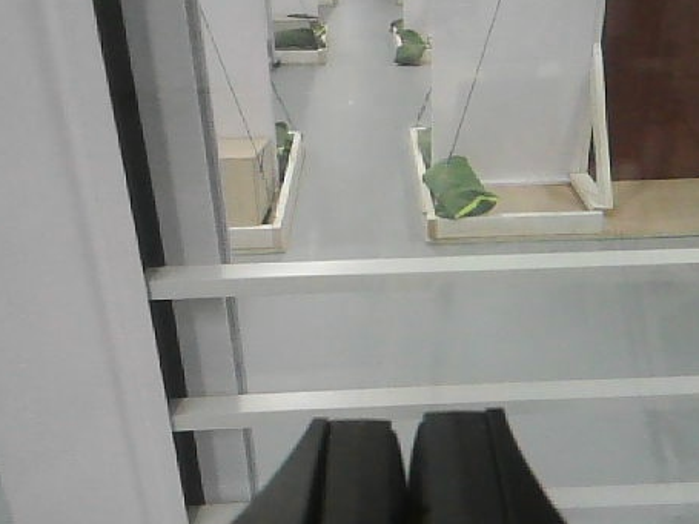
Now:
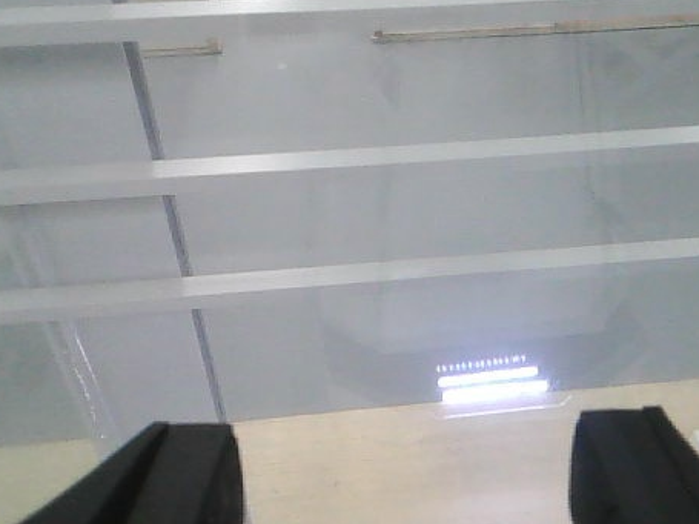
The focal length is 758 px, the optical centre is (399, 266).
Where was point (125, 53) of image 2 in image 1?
[224, 301]
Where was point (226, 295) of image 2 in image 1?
hidden
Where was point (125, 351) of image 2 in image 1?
out of view
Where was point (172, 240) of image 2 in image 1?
[244, 468]
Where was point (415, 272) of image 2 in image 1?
hidden
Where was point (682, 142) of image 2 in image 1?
out of view
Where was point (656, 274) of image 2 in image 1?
out of view
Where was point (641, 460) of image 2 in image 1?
on the gripper
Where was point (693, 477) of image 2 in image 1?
on the gripper
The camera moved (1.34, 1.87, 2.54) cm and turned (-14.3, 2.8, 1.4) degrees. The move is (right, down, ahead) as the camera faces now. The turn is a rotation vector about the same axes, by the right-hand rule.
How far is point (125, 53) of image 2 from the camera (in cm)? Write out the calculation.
In image 1: (224, 301)
Lens distortion: small
Corrected for the turn = (224, 301) rotated by (14.3, -2.8, -1.4) degrees = (179, 114)
Disparity in y = 114 - 53 = 61 px
Pixels from centre = 114 - 266 = -152 px
Depth = (focal length * move down - pixels from centre * move ahead) / disparity = (758 * 1.87 - (-152) * 2.54) / 61 = (1417.46 - (-386.08)) / 61 = 1803.54 / 61 = 29.6 cm
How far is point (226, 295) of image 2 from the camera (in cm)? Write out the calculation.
In image 1: hidden, so can't triangulate
Estimated depth: about 37.6 cm
